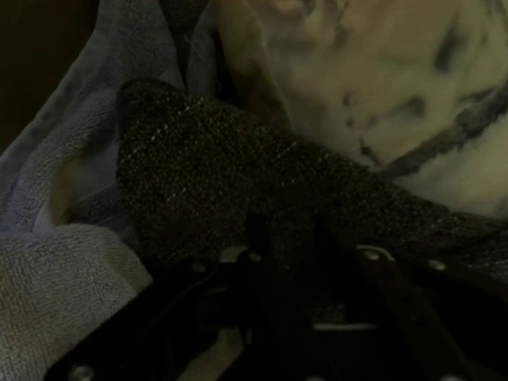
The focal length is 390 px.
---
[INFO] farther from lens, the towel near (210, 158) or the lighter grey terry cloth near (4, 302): the towel
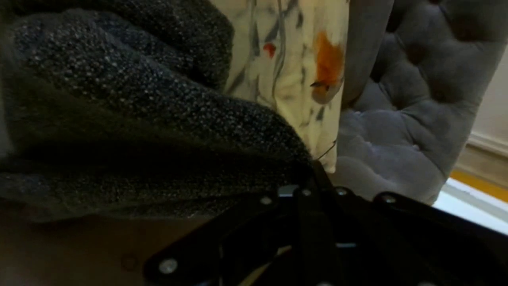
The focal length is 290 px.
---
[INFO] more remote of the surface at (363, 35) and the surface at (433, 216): the surface at (363, 35)
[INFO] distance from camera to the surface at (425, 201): 33.9 in
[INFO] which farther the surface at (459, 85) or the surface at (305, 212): the surface at (459, 85)
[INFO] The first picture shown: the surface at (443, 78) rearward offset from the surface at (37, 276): 2.3 in
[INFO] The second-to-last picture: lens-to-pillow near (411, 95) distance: 8.3 in
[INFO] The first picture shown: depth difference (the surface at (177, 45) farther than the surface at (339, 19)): 4.3 in
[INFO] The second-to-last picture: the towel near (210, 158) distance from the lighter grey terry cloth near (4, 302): 4.3 in
